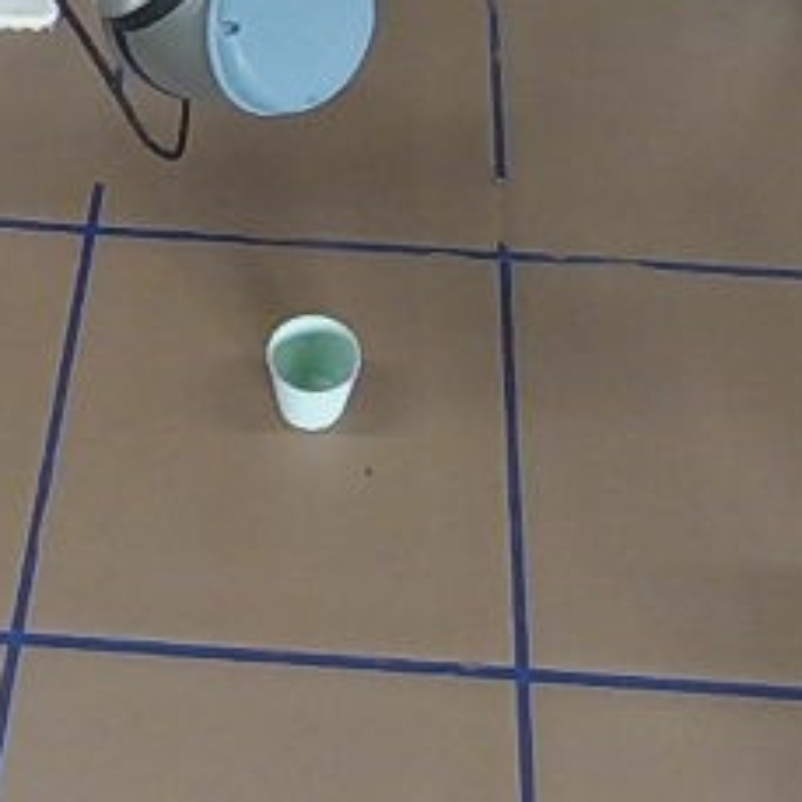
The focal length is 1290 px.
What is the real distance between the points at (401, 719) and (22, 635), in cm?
30.2
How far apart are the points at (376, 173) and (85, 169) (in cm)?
29.2
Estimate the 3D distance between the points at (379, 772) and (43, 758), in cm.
25.2
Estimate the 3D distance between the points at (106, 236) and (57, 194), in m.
0.07
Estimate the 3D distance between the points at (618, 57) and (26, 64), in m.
0.63
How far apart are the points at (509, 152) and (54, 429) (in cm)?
53.6
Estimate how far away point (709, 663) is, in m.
1.01
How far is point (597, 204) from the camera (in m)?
1.27
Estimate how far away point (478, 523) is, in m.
1.08
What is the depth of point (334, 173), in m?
1.30
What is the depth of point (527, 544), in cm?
106.5
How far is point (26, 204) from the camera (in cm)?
126.9
